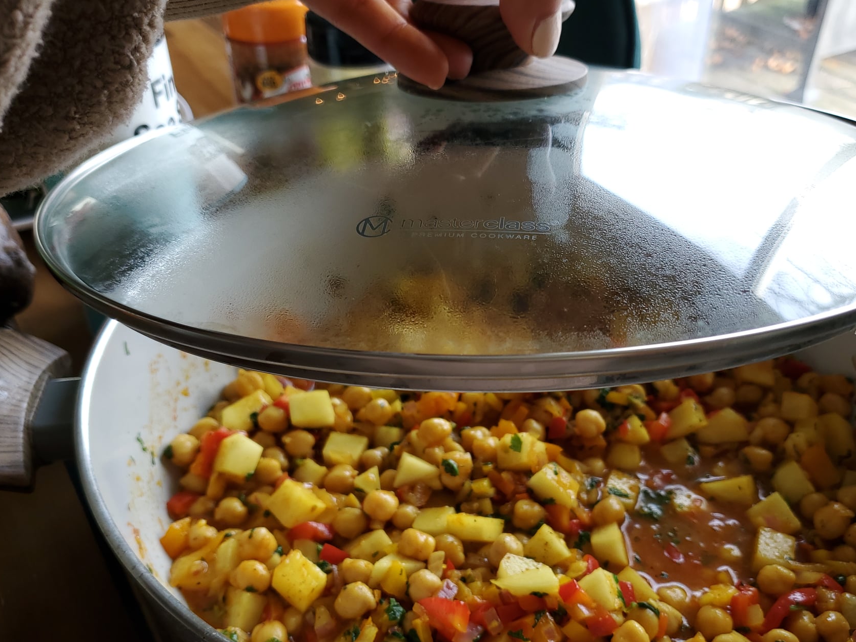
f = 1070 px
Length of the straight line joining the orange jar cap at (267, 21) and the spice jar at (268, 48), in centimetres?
1.5 cm.

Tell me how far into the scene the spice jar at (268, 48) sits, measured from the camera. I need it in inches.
23.9 in.

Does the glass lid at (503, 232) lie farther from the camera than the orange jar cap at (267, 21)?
No.

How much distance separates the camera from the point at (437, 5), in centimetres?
35.1 cm.

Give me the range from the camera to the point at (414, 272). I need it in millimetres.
306 mm.

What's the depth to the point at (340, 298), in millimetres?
301 mm.

